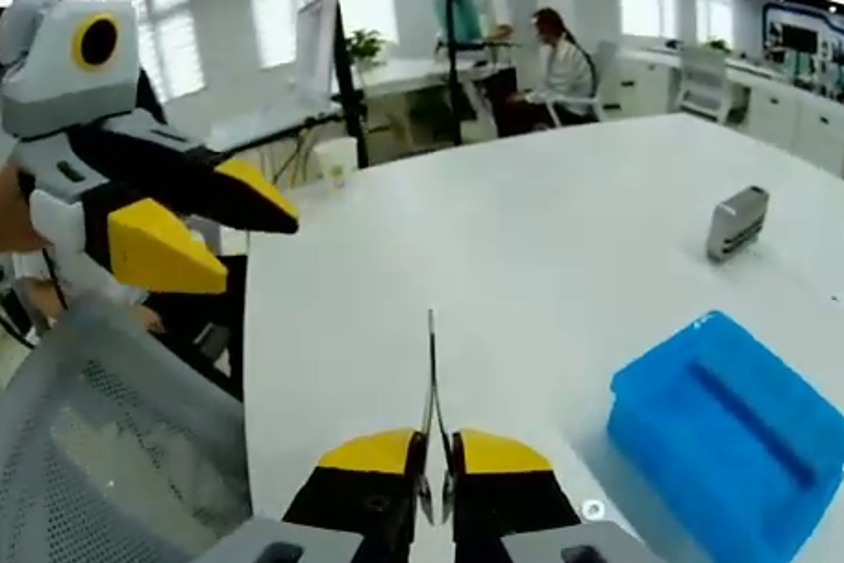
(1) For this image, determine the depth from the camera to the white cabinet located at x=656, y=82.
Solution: 2.629 meters
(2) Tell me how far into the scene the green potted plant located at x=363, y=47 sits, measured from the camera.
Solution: 2.861 meters
